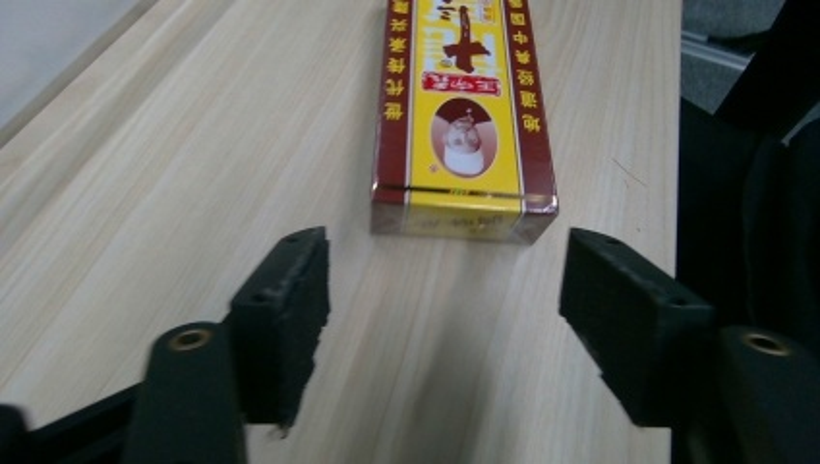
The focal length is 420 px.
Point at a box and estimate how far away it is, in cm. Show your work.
Pixel: (463, 163)
Opposite edges: (380, 121), (546, 121)
Size in pixels = 546 - 380 = 166 px
Physical size: about 5.7 cm
Depth = focal length * physical size / size in pixels = 420 * 5.7 / 166 = 14.4 cm
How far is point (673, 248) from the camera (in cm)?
15.4
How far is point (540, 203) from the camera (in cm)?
12.9
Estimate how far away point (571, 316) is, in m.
0.10
